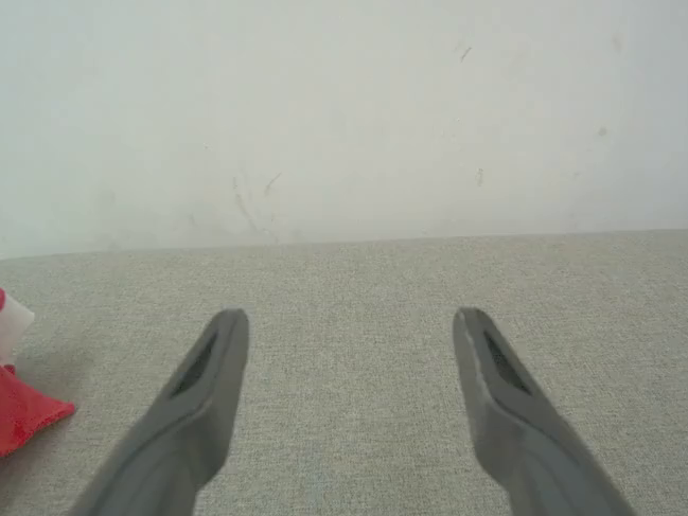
**Compute the depth of the surface at 442,250 in camera coordinates.
(a) 0.420 m
(b) 0.221 m
(c) 0.796 m**
(a) 0.420 m

**From the camera, how far is the surface at 14,469?
(a) 0.534 m
(b) 0.259 m**
(b) 0.259 m

**I want the depth gap: how far behind the surface at 10,396 is the surface at 5,52?
(a) 0.234 m
(b) 0.759 m
(c) 0.421 m**
(a) 0.234 m

**Depth reading at the surface at 446,277?
(a) 0.542 m
(b) 0.776 m
(c) 0.379 m
(d) 1.111 m**
(c) 0.379 m

**Q: distance between the surface at 442,250 and the surface at 517,406?
(a) 0.115 m
(b) 0.604 m
(c) 0.348 m
(d) 0.200 m**
(c) 0.348 m

**Work out whether the surface at 260,185 or the surface at 517,406 is the more distant one.
(a) the surface at 517,406
(b) the surface at 260,185**
(b) the surface at 260,185

**How far is it from the surface at 260,185 over to the surface at 5,52?
(a) 0.168 m
(b) 0.107 m
(c) 0.265 m**
(c) 0.265 m

